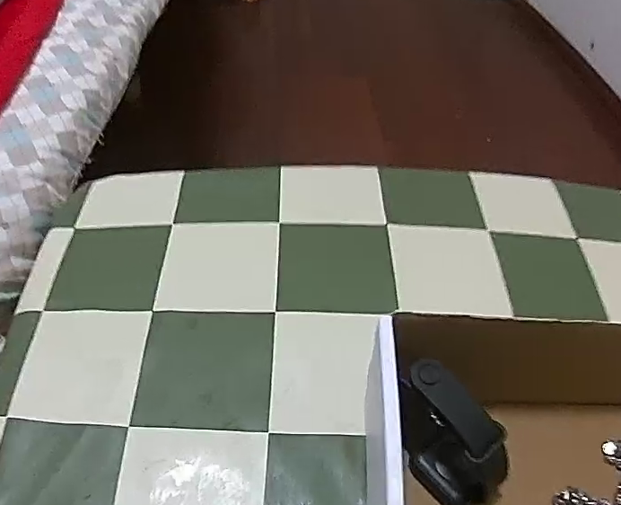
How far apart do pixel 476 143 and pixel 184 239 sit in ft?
3.407

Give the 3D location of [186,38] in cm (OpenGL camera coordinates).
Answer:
(-37.0, 70.8, -166.9)

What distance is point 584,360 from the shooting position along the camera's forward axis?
25.4 centimetres

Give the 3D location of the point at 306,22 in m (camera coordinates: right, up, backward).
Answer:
(0.012, 0.784, -1.761)

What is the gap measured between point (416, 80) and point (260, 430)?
1366 millimetres

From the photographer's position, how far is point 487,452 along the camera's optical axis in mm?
218

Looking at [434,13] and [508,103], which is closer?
[508,103]

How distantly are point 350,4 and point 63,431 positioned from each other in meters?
1.947

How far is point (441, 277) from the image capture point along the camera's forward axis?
0.348 meters

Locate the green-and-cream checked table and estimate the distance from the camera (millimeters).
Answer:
(212, 401), 280 millimeters

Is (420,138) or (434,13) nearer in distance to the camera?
(420,138)

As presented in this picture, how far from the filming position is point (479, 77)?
4.956ft

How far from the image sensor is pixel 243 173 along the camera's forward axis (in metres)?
0.418

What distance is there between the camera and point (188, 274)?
34.5 centimetres

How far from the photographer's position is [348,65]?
1.511m

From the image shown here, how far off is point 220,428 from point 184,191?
0.648ft

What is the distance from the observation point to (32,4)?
0.646 m

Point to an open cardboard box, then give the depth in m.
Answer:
[383,473], 0.194 m

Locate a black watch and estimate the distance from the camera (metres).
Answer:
(455,444), 0.222 metres

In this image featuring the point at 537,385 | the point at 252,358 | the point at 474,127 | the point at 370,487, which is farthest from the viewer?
the point at 474,127
